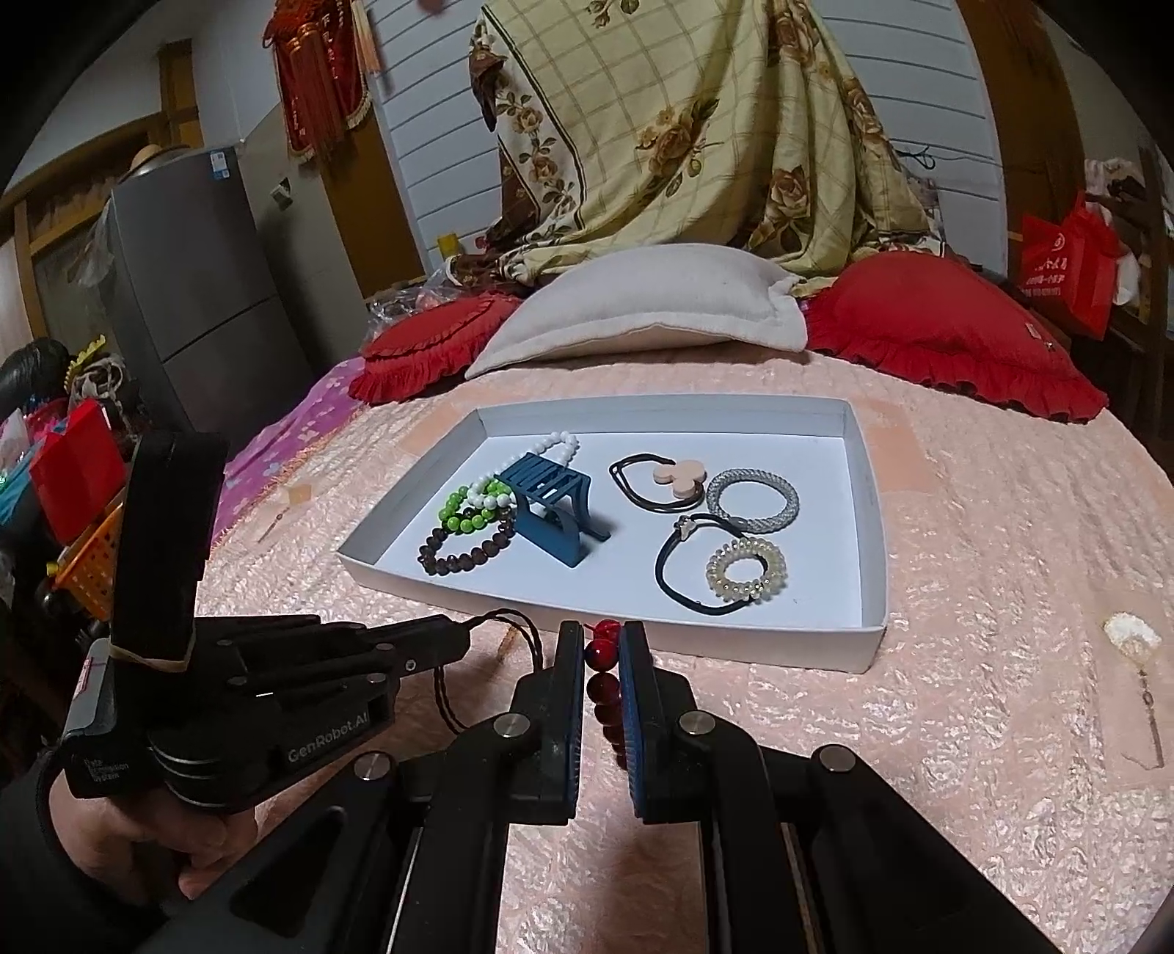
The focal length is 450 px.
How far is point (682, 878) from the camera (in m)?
0.126
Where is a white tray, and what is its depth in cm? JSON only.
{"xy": [780, 422], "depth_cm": 32.1}
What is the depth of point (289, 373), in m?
1.302
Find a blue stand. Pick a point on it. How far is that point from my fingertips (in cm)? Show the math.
Where the fingertips would meet: at (594, 646), depth ≈ 12.9 cm
Blue stand: at (536, 478), depth ≈ 26.2 cm
Ahead = object depth − fingertip depth = 26.2 − 12.9 = 13.3 cm
Right of the fingertips ≈ -3.3 cm
Down from the fingertips ≈ -6.2 cm
Total distance = √(ahead² + right² + down²) = √(13.3² + (-3.3)² + (-6.2)²) = 15.0 cm
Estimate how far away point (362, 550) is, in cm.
31.1
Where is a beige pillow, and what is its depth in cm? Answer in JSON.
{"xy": [658, 296], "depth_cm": 44.8}
